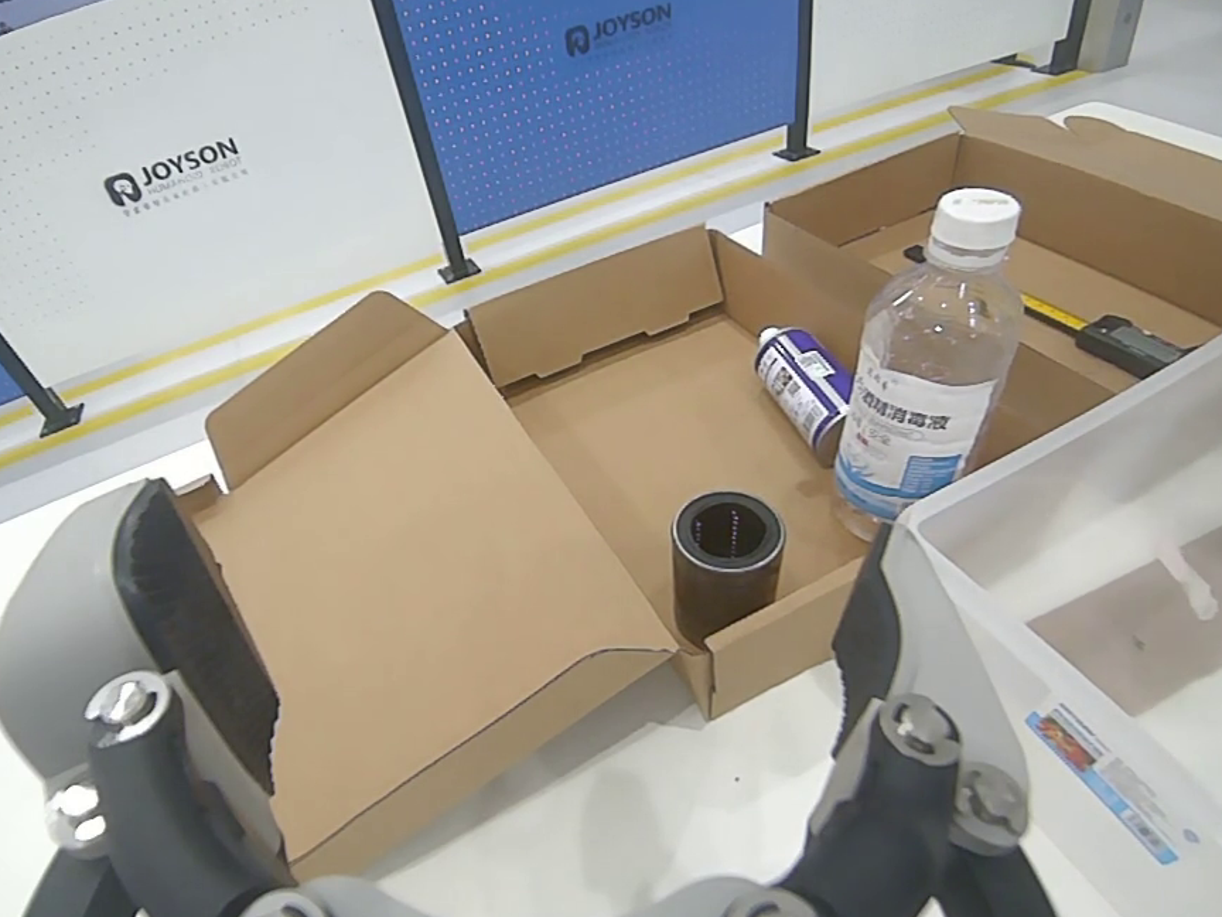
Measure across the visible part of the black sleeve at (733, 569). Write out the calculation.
Real size ≈ 4.7 cm
Edge pixels: (672, 569), (780, 569)
Apparent size = 780 − 672 = 108 px
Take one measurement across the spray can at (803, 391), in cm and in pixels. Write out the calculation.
Real size ≈ 4.5 cm
Edge pixels: (781, 409), (840, 363)
Apparent size = √((840 − 781)² + (409 − 363)²) = 75 px
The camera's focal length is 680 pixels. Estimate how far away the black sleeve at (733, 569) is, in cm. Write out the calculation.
Distance = focal length × real size / apparent size = 680 × 4.7 / 108 = 29.6 cm
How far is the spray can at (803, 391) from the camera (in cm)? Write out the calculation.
Distance = focal length × real size / apparent size = 680 × 4.5 / 75 = 40.8 cm
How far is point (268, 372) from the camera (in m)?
0.481
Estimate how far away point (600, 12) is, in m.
2.164
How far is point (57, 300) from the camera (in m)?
2.118
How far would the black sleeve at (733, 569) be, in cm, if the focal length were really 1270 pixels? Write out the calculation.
Distance = focal length × real size / apparent size = 1270 × 4.7 / 108 = 55.3 cm
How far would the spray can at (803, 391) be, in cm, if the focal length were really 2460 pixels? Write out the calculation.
Distance = focal length × real size / apparent size = 2460 × 4.5 / 75 = 147.6 cm
